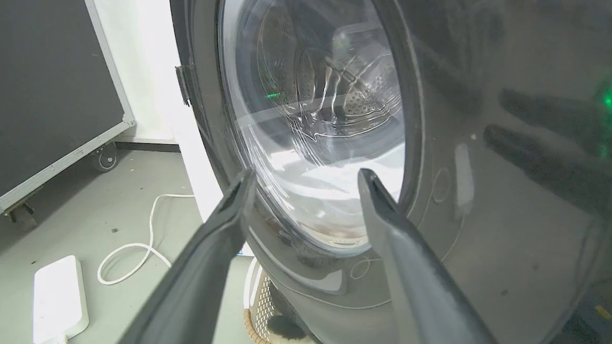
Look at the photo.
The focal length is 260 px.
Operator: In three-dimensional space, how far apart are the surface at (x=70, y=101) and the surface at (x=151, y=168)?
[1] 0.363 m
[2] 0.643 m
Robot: [1]
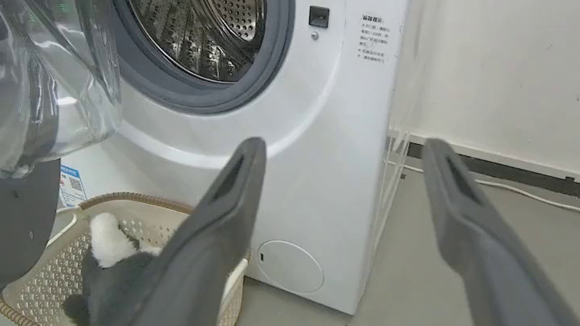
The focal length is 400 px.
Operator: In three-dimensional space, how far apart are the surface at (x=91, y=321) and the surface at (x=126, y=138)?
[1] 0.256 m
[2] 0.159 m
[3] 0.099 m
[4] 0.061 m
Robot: [1]
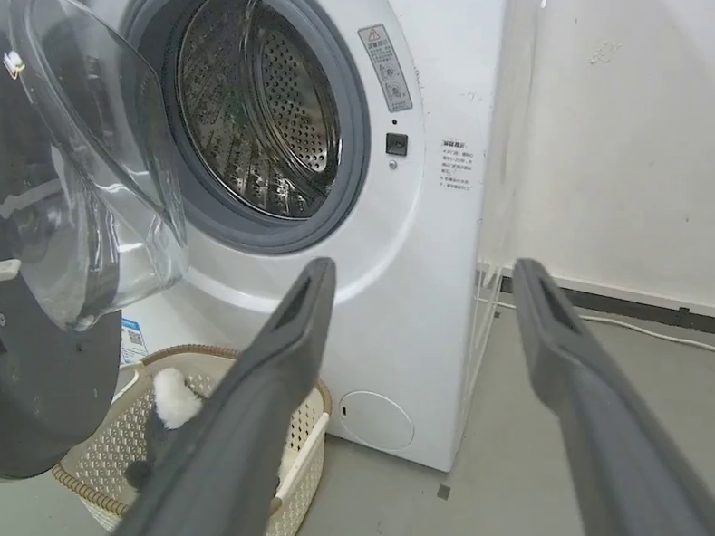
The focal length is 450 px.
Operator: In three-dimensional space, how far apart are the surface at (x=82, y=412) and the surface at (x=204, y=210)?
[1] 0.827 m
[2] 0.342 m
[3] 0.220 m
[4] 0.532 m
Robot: [2]
